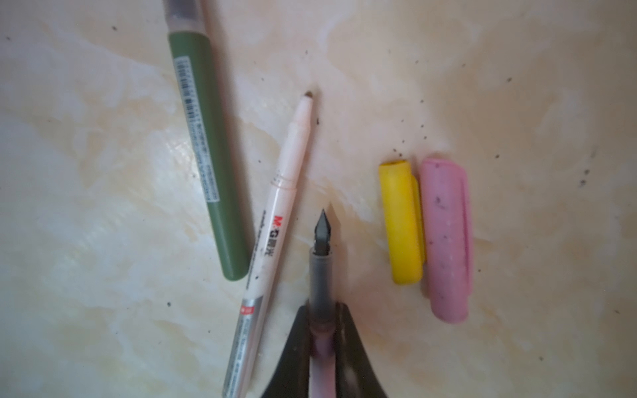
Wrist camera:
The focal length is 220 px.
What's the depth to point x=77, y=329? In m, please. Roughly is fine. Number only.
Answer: 0.10
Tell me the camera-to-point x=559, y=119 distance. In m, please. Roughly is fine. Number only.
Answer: 0.08
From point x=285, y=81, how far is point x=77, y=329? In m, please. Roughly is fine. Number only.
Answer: 0.14
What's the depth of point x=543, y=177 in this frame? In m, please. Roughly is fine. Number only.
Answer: 0.08
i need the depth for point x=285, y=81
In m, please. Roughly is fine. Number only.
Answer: 0.08
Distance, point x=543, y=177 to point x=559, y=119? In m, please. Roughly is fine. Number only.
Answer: 0.02
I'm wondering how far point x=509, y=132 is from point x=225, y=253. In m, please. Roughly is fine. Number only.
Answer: 0.11
